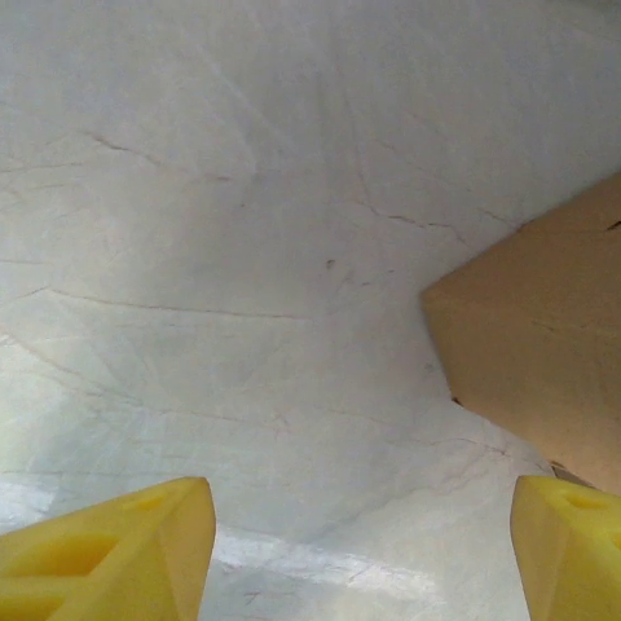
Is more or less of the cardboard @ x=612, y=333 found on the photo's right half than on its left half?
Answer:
more
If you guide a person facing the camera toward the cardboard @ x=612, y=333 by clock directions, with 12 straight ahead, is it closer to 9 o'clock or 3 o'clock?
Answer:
9 o'clock
